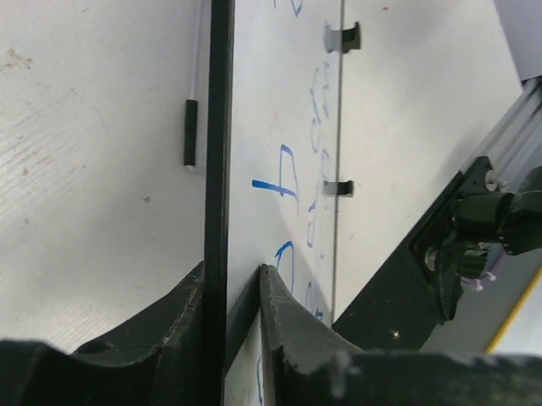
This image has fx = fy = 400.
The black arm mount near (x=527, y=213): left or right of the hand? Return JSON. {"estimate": "right"}
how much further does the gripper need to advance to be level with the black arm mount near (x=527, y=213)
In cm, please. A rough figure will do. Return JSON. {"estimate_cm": 20}
